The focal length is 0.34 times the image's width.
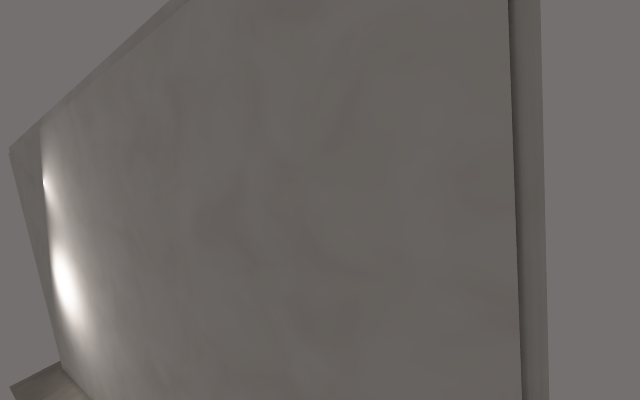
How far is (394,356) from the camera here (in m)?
0.642

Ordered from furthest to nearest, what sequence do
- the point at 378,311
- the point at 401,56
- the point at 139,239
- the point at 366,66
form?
the point at 139,239
the point at 378,311
the point at 366,66
the point at 401,56

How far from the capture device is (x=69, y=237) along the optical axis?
1956 mm

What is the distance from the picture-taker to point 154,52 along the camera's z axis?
983 millimetres

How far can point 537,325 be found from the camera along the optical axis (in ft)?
1.609

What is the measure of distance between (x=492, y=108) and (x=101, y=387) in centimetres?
351.9

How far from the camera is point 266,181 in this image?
779 millimetres

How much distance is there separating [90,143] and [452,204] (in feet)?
6.651

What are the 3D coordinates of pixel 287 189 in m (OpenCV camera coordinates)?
(-0.105, -0.034, 0.740)

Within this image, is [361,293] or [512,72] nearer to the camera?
[512,72]

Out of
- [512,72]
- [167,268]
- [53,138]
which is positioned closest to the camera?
[512,72]

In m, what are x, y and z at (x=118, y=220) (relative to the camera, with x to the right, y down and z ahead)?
(-1.248, 0.127, 1.415)

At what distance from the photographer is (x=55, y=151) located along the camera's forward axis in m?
1.809

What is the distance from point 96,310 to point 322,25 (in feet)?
8.649

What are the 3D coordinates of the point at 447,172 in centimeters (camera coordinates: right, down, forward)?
(28.7, -6.2, 51.4)

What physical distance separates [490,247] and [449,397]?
1.356 ft

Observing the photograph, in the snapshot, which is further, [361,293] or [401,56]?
[361,293]

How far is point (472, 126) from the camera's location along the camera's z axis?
0.479m

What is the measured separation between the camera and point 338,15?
58.1cm

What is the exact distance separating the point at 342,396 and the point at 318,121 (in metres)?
0.881

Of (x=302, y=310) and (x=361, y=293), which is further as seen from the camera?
(x=302, y=310)

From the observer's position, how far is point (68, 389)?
2.550 m

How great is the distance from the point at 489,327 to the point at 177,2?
1.470 meters
